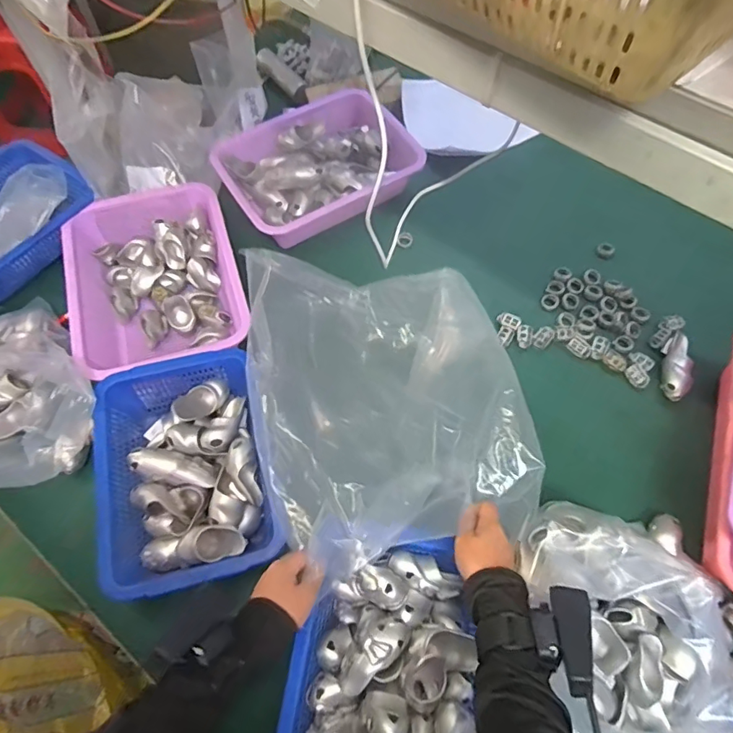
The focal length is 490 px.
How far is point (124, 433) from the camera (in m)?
0.544
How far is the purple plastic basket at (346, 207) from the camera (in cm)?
82.2
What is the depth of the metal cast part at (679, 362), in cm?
70.3
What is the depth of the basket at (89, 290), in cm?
71.8
